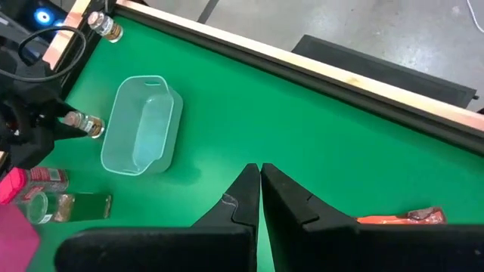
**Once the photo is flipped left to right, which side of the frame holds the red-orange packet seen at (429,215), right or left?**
left

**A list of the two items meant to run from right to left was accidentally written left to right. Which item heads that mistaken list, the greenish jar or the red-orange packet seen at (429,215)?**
the greenish jar

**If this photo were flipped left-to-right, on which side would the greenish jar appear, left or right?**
right

